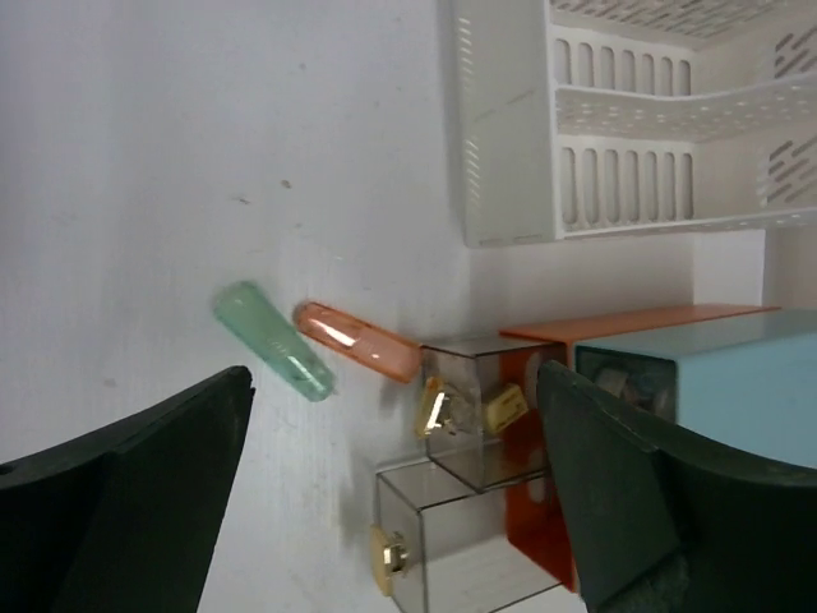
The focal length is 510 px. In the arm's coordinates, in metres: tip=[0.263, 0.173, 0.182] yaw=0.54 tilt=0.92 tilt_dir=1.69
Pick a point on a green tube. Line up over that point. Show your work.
Green tube: at (243, 307)
Where the gripper would land: (275, 332)
Error right in the picture ≈ -0.017 m
Error up in the picture ≈ 0.014 m
Picture right, in the arm's axes = (cos(yaw), sin(yaw)) = (cos(0.54), sin(0.54)) = (0.858, 0.514)
Picture up, in the arm's axes = (-sin(yaw), cos(yaw)) = (-0.514, 0.858)
Move = error right × picture right + error up × picture up = -0.017 × (0.858, 0.514) + 0.014 × (-0.514, 0.858) = (-0.022, 0.003) m
Target = tip + move = (0.263, 0.173) + (-0.022, 0.003) = (0.241, 0.176) m
Length of the move = √((-0.022)² + 0.003²) = 0.022 m
Lined up already (within 0.02 m)? 0.022 ≥ 0.02, so no
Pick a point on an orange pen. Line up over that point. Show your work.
Orange pen: at (375, 348)
Where the gripper would land: (275, 332)
Error right in the picture ≈ 0.059 m
Error up in the picture ≈ -0.013 m
Picture right, in the arm's axes = (cos(yaw), sin(yaw)) = (cos(0.54), sin(0.54)) = (0.858, 0.514)
Picture up, in the arm's axes = (-sin(yaw), cos(yaw)) = (-0.514, 0.858)
Move = error right × picture right + error up × picture up = 0.059 × (0.858, 0.514) + (-0.013) × (-0.514, 0.858) = (0.057, 0.019) m
Target = tip + move = (0.263, 0.173) + (0.057, 0.019) = (0.320, 0.192) m
Length of the move = √(0.057² + 0.019²) = 0.060 m
Lined up already (within 0.02 m)? 0.060 ≥ 0.02, so no
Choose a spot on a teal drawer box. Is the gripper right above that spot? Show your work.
Teal drawer box: at (733, 379)
Where the gripper would land: (275, 332)
Error right in the picture ≈ 0.188 m
Error up in the picture ≈ -0.023 m
Picture right, in the arm's axes = (cos(yaw), sin(yaw)) = (cos(0.54), sin(0.54)) = (0.858, 0.514)
Picture up, in the arm's axes = (-sin(yaw), cos(yaw)) = (-0.514, 0.858)
Move = error right × picture right + error up × picture up = 0.188 × (0.858, 0.514) + (-0.023) × (-0.514, 0.858) = (0.173, 0.077) m
Target = tip + move = (0.263, 0.173) + (0.173, 0.077) = (0.436, 0.250) m
Length of the move = √(0.173² + 0.077²) = 0.189 m
Lined up (within 0.02 m)? 0.189 ≥ 0.02, so no
